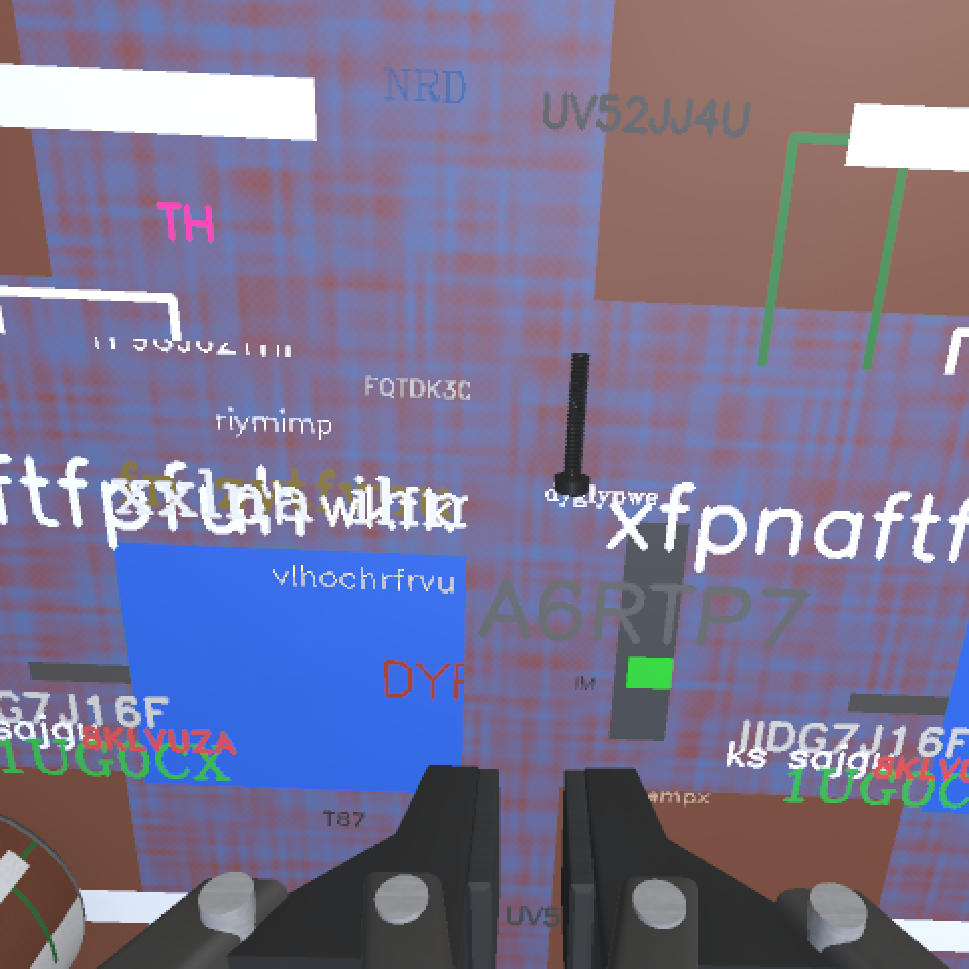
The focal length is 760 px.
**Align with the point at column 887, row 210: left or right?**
right

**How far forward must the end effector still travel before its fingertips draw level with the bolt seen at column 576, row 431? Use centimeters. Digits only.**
8.0

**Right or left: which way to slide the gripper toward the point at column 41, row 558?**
left

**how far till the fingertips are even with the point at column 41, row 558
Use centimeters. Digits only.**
8.3

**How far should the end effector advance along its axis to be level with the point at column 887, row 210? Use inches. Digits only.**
3.4

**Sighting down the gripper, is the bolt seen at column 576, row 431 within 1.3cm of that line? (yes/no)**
No

